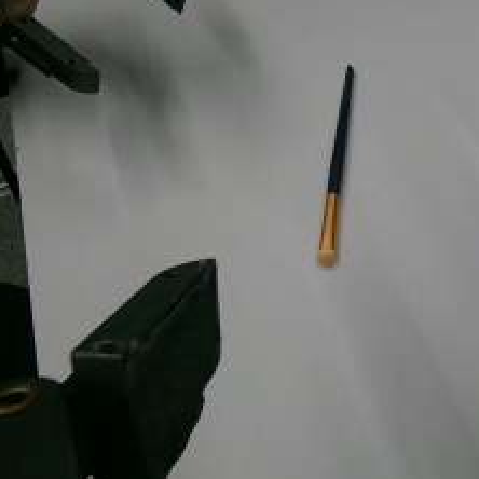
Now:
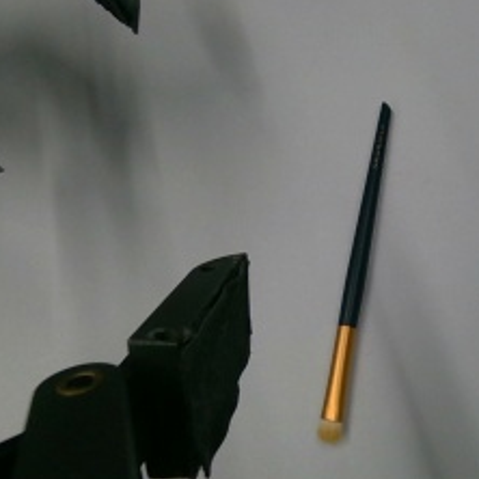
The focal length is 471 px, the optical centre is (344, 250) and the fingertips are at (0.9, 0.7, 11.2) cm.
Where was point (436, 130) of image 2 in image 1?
[388, 82]
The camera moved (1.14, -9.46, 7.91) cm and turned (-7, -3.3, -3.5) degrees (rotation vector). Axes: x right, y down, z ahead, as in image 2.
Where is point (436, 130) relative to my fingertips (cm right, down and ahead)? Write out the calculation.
In image 1: (388, 82)
Lens distortion: small
With the camera's turn undone = (388, 82) rotated by (7, 3.3, 3.5) degrees = (431, 16)
Disparity in y = 16 - 130 = -114 px
Pixels from centre = 16 - 250 = -234 px
Depth = (focal length × move down - pixels from centre × move ahead) / disparity = (471 × (-9.46) - (-234) × 7.91) / (-114) = (-4455.66 - (-1850.94)) / (-114) = -2604.72 / (-114) = 22.8 cm
Right of the camera = (x - centre x) × depth / focal length = (436 - 344) × 22.8 / 471 = 4.5 cm
Down from the camera = (y - centre y) × depth / focal length = (130 - 250) × 22.8 / 471 = -5.8 cm
From the fingertips = (right, down, depth) - fingertips = (4.5, -5.8, 22.8) - (0.9, 0.7, 11.2) = (3.6, -6.5, 11.6) cm
Between the fingers? no
